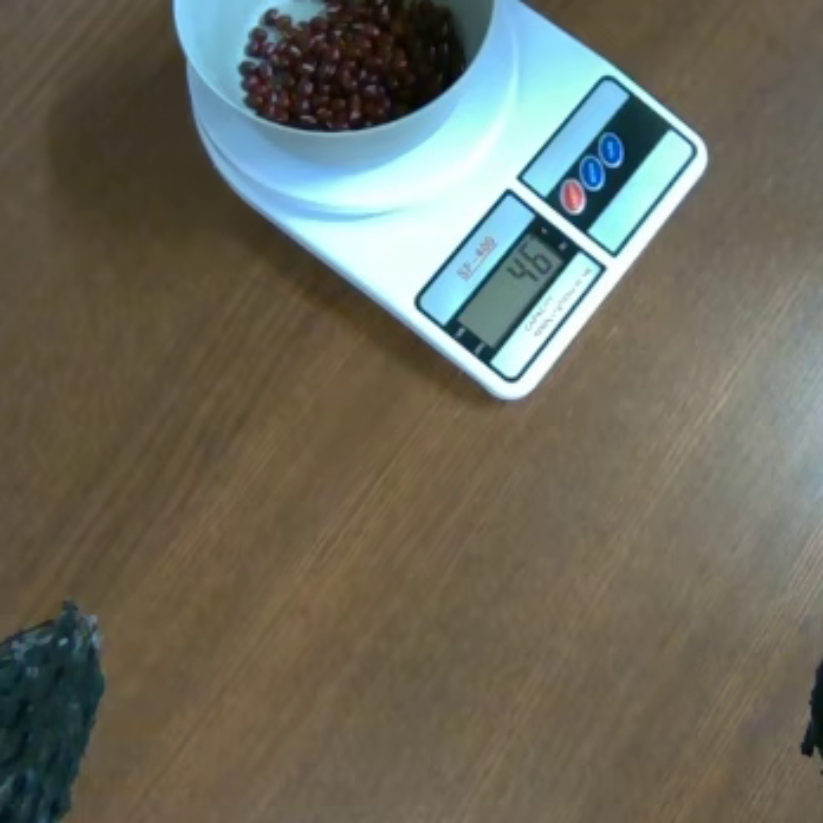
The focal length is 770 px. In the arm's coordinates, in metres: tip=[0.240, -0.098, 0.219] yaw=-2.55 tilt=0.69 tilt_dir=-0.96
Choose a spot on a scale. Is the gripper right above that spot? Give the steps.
Scale: pixel (485, 230)
Where the gripper would land: (473, 606)
Offset right in the picture: about 0.004 m
Offset up in the picture: about 0.157 m
Picture right, in the arm's axes = (cos(yaw), sin(yaw)) = (cos(-2.55), sin(-2.55)) = (-0.830, -0.558)
Picture up, in the arm's axes = (-sin(yaw), cos(yaw)) = (0.558, -0.830)
Move = offset right * picture right + offset up * picture up = 0.004 * (-0.830, -0.558) + 0.157 * (0.558, -0.830) = (0.084, -0.133) m
New position = tip + move = (0.240, -0.098) + (0.084, -0.133) = (0.324, -0.231) m
Distance to move = sqrt(0.084^2 + (-0.133)^2) = 0.157 m
Lined up (within 0.02 m)? 0.157 >= 0.02, so no
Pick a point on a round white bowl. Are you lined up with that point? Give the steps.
Round white bowl: pixel (209, 8)
Where the gripper would land: (473, 606)
Offset right in the picture: about -0.104 m
Offset up in the picture: about 0.227 m
Picture right, in the arm's axes = (cos(yaw), sin(yaw)) = (cos(-2.55), sin(-2.55)) = (-0.830, -0.558)
Picture up, in the arm's axes = (-sin(yaw), cos(yaw)) = (0.558, -0.830)
Move = offset right * picture right + offset up * picture up = -0.104 * (-0.830, -0.558) + 0.227 * (0.558, -0.830) = (0.213, -0.130) m
New position = tip + move = (0.240, -0.098) + (0.213, -0.130) = (0.453, -0.228) m
Distance to move = sqrt(0.213^2 + (-0.130)^2) = 0.250 m
Lined up (within 0.02 m)? 0.250 >= 0.02, so no
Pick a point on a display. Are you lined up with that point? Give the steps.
Display: pixel (523, 275)
Where the gripper would land: (473, 606)
Offset right in the picture: about 0.021 m
Offset up in the picture: about 0.139 m
Picture right, in the arm's axes = (cos(yaw), sin(yaw)) = (cos(-2.55), sin(-2.55)) = (-0.830, -0.558)
Picture up, in the arm's axes = (-sin(yaw), cos(yaw)) = (0.558, -0.830)
Move = offset right * picture right + offset up * picture up = 0.021 * (-0.830, -0.558) + 0.139 * (0.558, -0.830) = (0.060, -0.127) m
New position = tip + move = (0.240, -0.098) + (0.060, -0.127) = (0.300, -0.225) m
Distance to move = sqrt(0.060^2 + (-0.127)^2) = 0.140 m
Lined up (within 0.02 m)? 0.140 >= 0.02, so no
